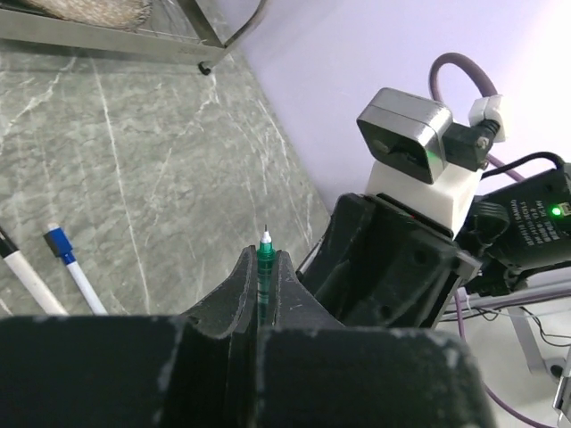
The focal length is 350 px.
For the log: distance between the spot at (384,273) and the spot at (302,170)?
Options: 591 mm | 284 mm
591 mm
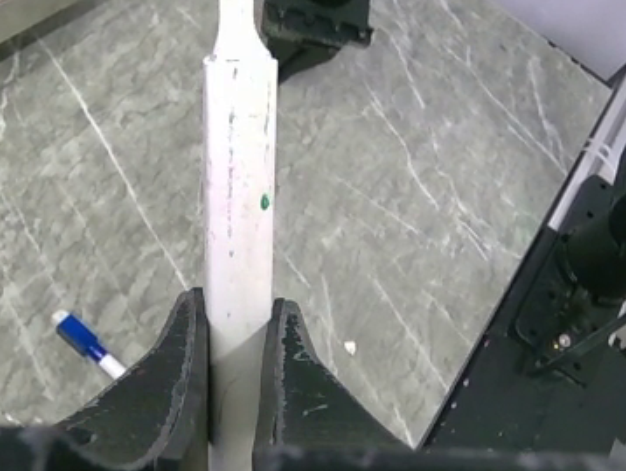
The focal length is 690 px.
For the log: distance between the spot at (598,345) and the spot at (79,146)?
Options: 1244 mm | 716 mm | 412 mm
412 mm
